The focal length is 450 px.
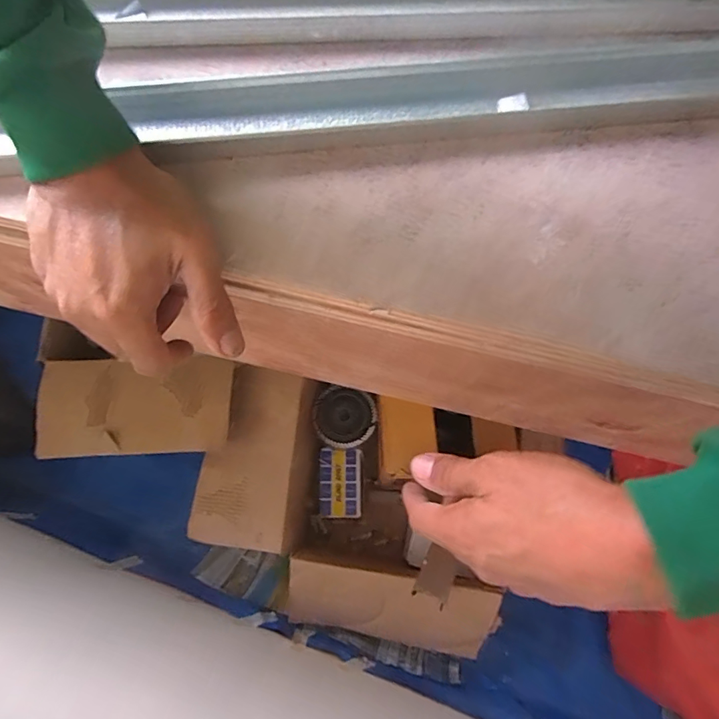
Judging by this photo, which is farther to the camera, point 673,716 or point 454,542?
point 673,716

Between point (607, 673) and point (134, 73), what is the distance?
1.11m

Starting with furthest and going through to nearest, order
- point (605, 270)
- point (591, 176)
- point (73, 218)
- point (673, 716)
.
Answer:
point (673, 716), point (591, 176), point (605, 270), point (73, 218)

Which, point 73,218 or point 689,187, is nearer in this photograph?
point 73,218

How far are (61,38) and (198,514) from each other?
26.17 inches

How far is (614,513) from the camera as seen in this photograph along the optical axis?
0.638 feet

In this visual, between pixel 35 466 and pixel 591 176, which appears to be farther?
pixel 35 466

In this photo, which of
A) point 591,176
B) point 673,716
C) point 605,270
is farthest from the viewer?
point 673,716

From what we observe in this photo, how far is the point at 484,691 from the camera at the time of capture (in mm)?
749

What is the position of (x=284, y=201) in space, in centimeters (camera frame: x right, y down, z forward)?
(-5.0, -10.5, 30.1)

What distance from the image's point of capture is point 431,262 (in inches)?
11.25

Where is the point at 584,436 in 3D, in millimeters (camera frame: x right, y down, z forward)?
(230, 79, 461)

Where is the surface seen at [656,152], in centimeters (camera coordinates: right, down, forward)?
(20.7, -14.5, 31.5)

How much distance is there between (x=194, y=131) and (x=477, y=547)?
32.5 cm

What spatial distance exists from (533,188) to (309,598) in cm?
70.6

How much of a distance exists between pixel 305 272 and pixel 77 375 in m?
0.66

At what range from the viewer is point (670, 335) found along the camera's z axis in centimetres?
26.9

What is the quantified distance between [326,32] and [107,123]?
181 millimetres

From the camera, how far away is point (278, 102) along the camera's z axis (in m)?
0.32

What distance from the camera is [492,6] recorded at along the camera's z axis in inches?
14.06

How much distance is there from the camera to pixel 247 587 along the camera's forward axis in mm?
841

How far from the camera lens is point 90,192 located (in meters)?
0.25

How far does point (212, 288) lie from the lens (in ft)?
0.89
